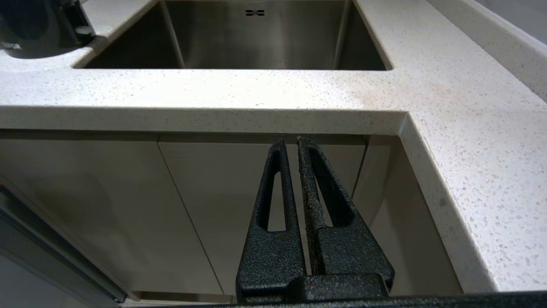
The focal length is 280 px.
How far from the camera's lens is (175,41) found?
30.15 inches

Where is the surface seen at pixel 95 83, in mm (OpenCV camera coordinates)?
(-256, -104, 391)

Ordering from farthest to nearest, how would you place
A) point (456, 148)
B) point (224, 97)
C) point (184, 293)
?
point (184, 293), point (224, 97), point (456, 148)

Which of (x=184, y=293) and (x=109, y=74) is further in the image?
(x=184, y=293)

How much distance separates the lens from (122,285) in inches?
34.07

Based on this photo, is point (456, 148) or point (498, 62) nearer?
point (456, 148)

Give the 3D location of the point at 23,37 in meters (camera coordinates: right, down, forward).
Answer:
(-0.392, -0.185, 0.429)

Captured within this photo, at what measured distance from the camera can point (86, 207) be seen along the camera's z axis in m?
0.550

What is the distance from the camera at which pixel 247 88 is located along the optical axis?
0.374m

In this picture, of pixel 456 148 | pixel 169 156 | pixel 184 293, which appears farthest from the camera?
pixel 184 293

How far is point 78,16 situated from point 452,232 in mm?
612

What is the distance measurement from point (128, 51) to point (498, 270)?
673 mm

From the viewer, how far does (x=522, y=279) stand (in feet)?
0.633

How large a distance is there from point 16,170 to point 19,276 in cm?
29.3

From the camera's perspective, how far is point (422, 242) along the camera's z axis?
0.315m

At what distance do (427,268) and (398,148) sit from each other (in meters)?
0.155

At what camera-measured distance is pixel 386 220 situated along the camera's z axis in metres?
0.440

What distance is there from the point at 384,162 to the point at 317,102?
0.151 metres

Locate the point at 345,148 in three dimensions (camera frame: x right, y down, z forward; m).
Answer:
(0.105, -0.011, 0.401)

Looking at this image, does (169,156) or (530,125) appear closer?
(530,125)

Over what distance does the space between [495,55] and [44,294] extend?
105.4 centimetres

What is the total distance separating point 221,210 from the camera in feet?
1.755

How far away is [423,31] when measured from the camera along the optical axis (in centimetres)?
50.0
